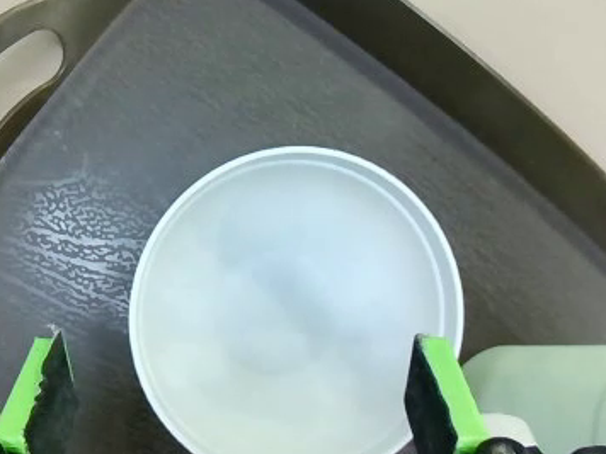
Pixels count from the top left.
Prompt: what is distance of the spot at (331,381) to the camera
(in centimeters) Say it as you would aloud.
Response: twenty-five centimetres

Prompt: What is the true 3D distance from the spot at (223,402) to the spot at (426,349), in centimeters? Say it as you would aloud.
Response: eleven centimetres

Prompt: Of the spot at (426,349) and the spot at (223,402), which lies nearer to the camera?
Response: the spot at (426,349)

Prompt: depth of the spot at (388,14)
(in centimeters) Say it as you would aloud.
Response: twenty-six centimetres

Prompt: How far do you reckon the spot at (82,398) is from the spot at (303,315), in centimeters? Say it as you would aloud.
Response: ten centimetres

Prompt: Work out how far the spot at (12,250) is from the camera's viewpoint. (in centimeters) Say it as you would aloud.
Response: twenty-three centimetres

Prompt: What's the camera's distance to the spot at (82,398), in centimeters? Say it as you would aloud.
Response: twenty-three centimetres

